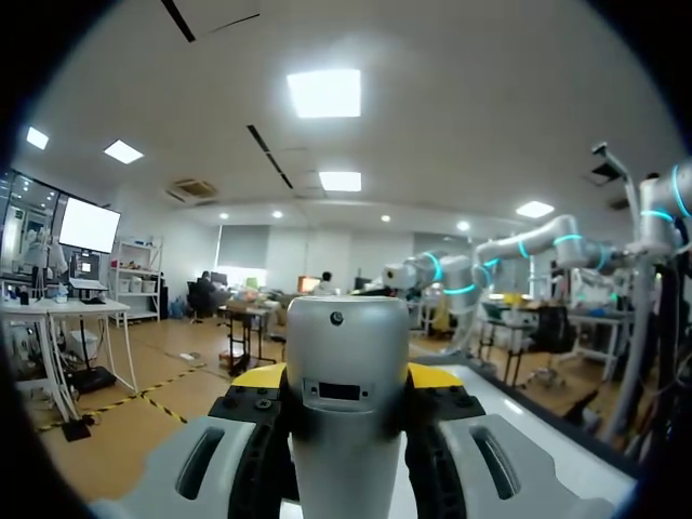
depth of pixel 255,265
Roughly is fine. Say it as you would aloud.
Four hundred ninety-four centimetres
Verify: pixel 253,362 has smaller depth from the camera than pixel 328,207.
Yes
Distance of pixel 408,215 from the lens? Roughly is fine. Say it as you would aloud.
Four hundred forty-two centimetres
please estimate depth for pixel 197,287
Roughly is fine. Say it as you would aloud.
Four hundred thirty-two centimetres
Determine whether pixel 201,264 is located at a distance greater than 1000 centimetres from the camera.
No
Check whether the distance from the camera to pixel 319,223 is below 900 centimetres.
Yes
